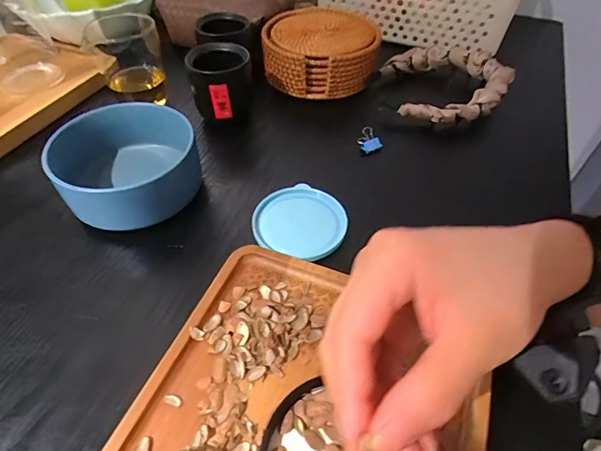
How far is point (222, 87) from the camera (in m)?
0.398
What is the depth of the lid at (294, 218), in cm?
34.7
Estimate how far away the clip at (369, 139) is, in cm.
41.8
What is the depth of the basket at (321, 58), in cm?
49.5
